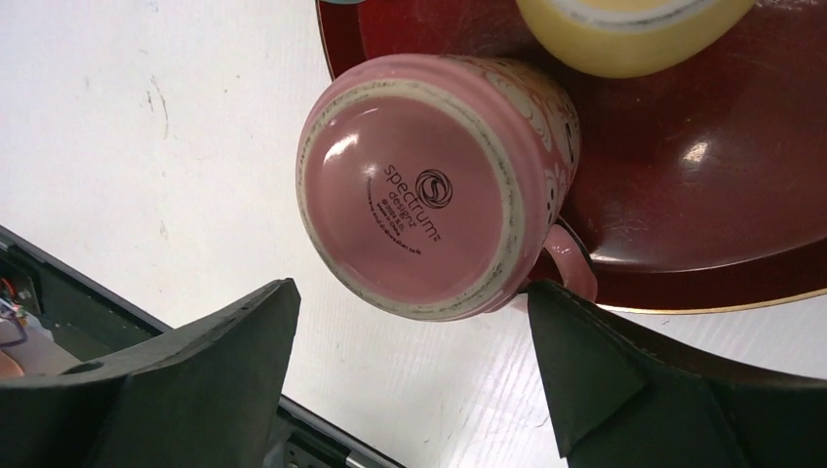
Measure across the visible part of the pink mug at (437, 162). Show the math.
Physical size ≈ 7.3 cm
Edge pixels: (426, 55), (455, 318)
Apparent size = √((455 - 426)² + (318 - 55)²) = 265 px
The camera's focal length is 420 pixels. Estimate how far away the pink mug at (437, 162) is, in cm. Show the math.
Distance from the camera = focal length · physical size / apparent size = 420 · 7.3 / 265 = 11.6 cm
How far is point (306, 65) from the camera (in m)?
0.260
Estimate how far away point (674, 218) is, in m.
0.199
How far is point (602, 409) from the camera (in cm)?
9.1
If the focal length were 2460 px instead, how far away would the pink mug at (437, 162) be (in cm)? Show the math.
Distance from the camera = focal length · physical size / apparent size = 2460 · 7.3 / 265 = 67.8 cm
